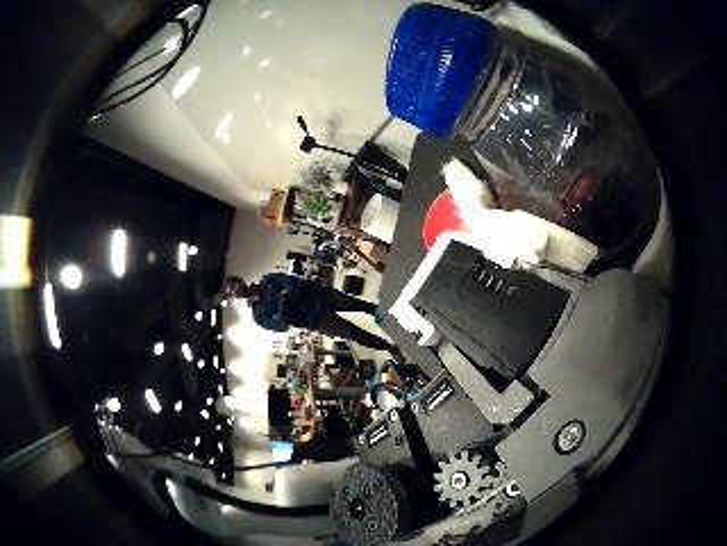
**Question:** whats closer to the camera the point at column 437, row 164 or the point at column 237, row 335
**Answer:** The point at column 437, row 164.

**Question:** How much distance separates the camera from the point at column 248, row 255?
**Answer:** 5.29 m.

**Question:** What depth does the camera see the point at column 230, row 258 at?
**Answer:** 5.11 m.

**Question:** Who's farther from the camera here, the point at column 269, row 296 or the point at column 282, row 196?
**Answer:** The point at column 282, row 196.

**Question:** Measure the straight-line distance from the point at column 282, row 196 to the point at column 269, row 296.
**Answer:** 1.52 m.

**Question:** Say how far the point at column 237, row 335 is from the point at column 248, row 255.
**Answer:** 2.95 m.

